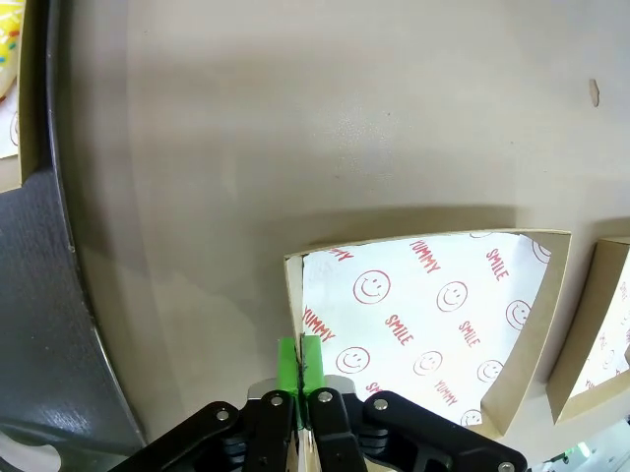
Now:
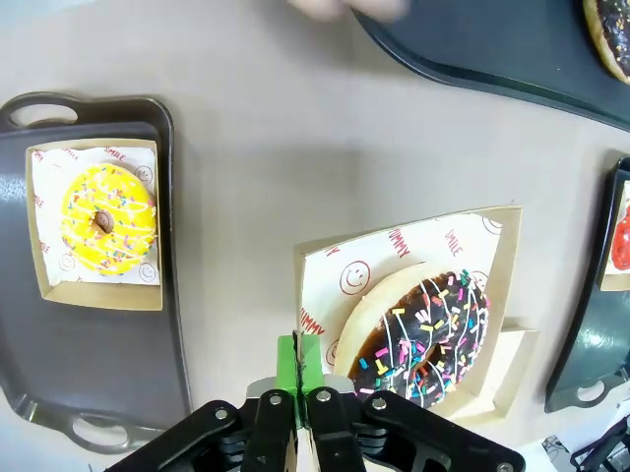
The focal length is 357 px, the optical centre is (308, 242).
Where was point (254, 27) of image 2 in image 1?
out of view
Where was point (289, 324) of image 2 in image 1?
hidden
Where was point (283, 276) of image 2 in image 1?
[316, 103]
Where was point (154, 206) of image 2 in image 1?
out of view
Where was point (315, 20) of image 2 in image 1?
out of view
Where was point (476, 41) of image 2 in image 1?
out of view
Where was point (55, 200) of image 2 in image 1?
out of view
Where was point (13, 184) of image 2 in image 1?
out of view
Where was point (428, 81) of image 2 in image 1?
out of view
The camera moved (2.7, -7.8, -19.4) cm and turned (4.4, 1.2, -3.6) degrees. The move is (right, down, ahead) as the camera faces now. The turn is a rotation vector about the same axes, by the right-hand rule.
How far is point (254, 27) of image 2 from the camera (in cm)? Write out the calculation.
Match in image 1: out of view, so can't triangulate
Depth ~ 26.7 cm
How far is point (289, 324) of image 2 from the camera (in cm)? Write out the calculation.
Match in image 1: hidden, so can't triangulate
Depth ~ 35.0 cm
